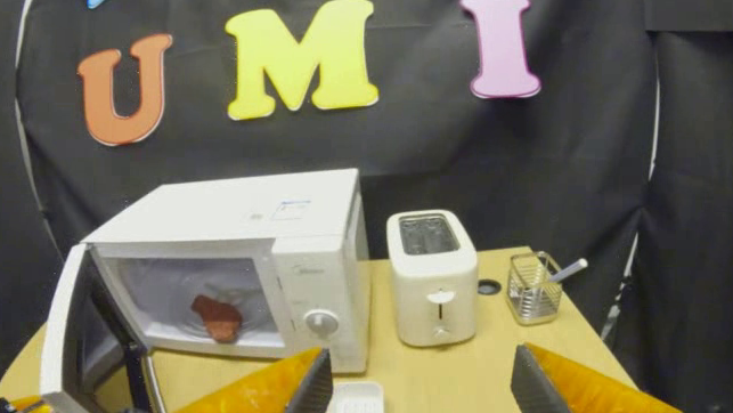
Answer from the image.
Q1. At what distance from the camera does the toaster at pixel (431, 277) appear?
A1. Approx. 0.483 meters

Q2. Need to know the nearer one: the spot at pixel (219, 305) or the spot at pixel (498, 243).
A2. The spot at pixel (219, 305)

Q3. Compare the depth of the spot at pixel (683, 375) and the microwave oven at pixel (244, 216). Which is farther?
A3. The spot at pixel (683, 375)

Q4. What's the distance from my viewpoint to the food at pixel (218, 317)?
A4. Approx. 0.554 meters

Q5. The spot at pixel (335, 220) closer than the spot at pixel (595, 240)? (yes/no)
A5. Yes

Q6. How far away from the viewer does the spot at pixel (383, 119) sit?
A6. Approx. 0.825 meters

Q7. Where along the depth axis is the spot at pixel (304, 136), counting from the camera?
A7. Approx. 0.843 meters

Q8. Tell me how far it is between the spot at pixel (383, 119) and the microwave oven at pixel (244, 216).
A8. Approx. 0.467 meters

